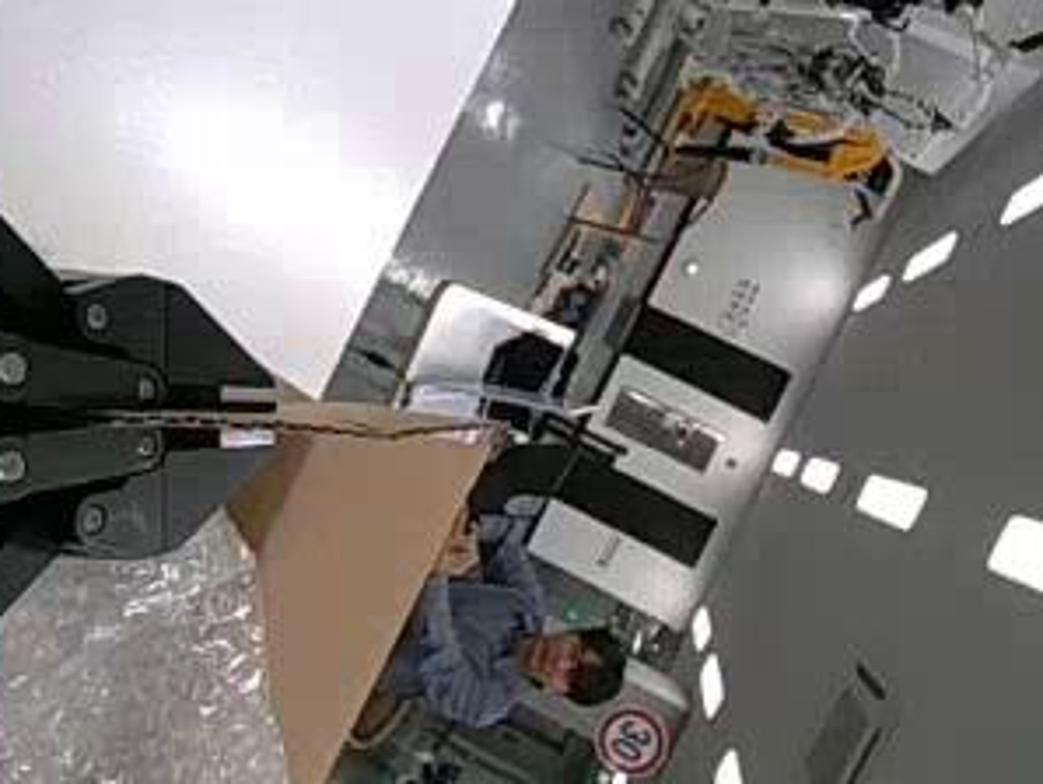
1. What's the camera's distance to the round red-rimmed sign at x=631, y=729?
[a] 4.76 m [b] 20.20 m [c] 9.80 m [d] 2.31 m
[a]
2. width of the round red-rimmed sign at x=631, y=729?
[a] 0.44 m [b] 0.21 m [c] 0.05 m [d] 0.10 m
[a]
